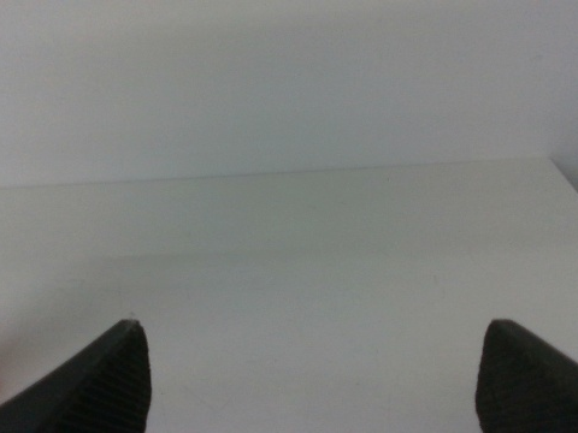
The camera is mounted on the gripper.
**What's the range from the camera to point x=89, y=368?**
About 9 cm

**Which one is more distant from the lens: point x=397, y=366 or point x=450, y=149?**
Point x=450, y=149

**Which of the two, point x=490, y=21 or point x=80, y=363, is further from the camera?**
Point x=490, y=21

